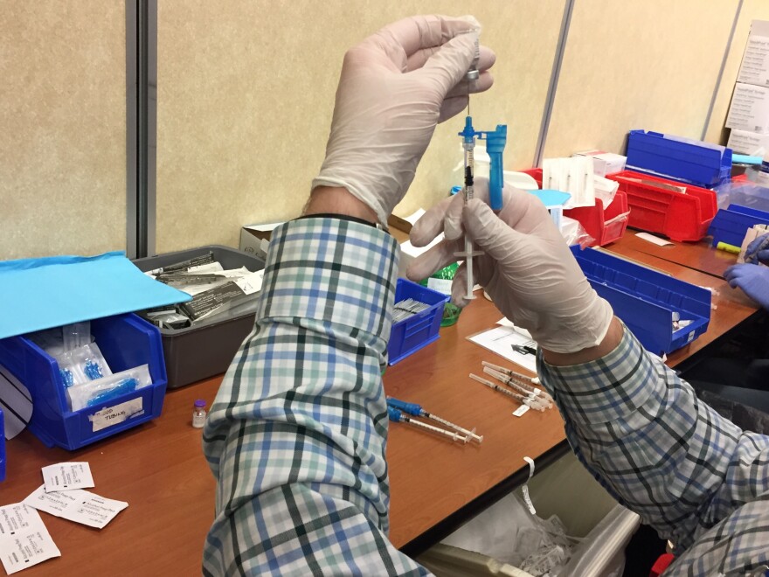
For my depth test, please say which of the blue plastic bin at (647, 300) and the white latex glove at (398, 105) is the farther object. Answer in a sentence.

Between the blue plastic bin at (647, 300) and the white latex glove at (398, 105), the more distant from the lens is the blue plastic bin.

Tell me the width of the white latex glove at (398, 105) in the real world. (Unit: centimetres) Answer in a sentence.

To grasp the white latex glove at (398, 105), the gripper must open about 9 cm.

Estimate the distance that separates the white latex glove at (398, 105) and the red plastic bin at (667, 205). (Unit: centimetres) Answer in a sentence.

Going straight from the white latex glove at (398, 105) to the red plastic bin at (667, 205) covers 120 cm.

